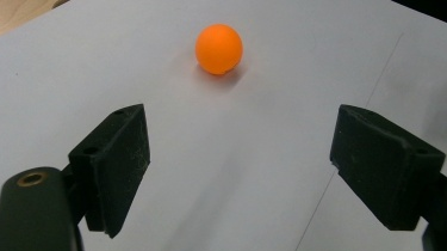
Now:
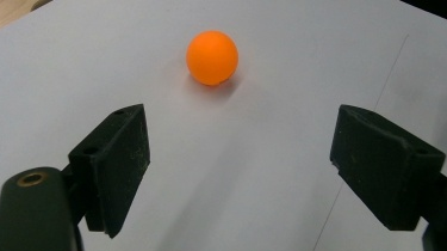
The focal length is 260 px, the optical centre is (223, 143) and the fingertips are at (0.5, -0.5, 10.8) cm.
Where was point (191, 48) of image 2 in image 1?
[199, 40]
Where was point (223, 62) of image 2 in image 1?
[228, 54]
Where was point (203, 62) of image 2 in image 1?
[211, 53]
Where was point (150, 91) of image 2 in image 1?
[161, 81]
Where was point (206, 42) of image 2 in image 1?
[214, 35]
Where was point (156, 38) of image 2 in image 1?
[167, 34]
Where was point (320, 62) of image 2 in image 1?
[319, 57]
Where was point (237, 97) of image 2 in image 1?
[242, 87]
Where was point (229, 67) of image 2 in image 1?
[234, 58]
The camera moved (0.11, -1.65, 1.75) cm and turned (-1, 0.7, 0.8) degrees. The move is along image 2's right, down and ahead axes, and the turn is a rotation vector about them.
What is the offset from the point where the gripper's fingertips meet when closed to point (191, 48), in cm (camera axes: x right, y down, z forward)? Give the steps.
Same point in image 1: (199, 40)
Lens distortion: small
Without the rotation = (199, 40) rotated by (1, -0.7, -0.8) degrees = (194, 35)
Parallax in y = 35 - 48 = -13 px
Pixels from centre = 35 - 143 = -108 px
Depth = (focal length · move down - pixels from centre · move ahead) / parallax = (260 · (-1.65) - (-108) · 1.75) / (-13) = (-429 - (-189)) / (-13) = -240 / (-13) = 18.5 cm
Right of the camera = (x - centre x) · depth / focal length = (191 - 223) · 18.5 / 260 = -2.3 cm
Down from the camera = (y - centre y) · depth / focal length = (48 - 143) · 18.5 / 260 = -6.8 cm
Offset = (right, down, depth) - fingertips = (-2.3, -6.8, 18.5) - (0.5, -0.5, 10.8) = (-2.8, -6.3, 7.7) cm
Between the fingers? no
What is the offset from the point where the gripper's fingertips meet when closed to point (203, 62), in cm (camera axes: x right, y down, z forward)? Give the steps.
Same point in image 1: (211, 53)
Lens distortion: small
Without the rotation = (211, 53) rotated by (1, -0.7, -0.8) degrees = (206, 48)
Parallax in y = 48 - 62 = -14 px
Pixels from centre = 48 - 143 = -95 px
Depth = (focal length · move down - pixels from centre · move ahead) / parallax = (260 · (-1.65) - (-95) · 1.75) / (-14) = (-429 - (-166.25)) / (-14) = -262.75 / (-14) = 18.8 cm
Right of the camera = (x - centre x) · depth / focal length = (203 - 223) · 18.8 / 260 = -1.4 cm
Down from the camera = (y - centre y) · depth / focal length = (62 - 143) · 18.8 / 260 = -5.9 cm
Offset = (right, down, depth) - fingertips = (-1.4, -5.9, 18.8) - (0.5, -0.5, 10.8) = (-1.9, -5.4, 8.0) cm
Between the fingers? no
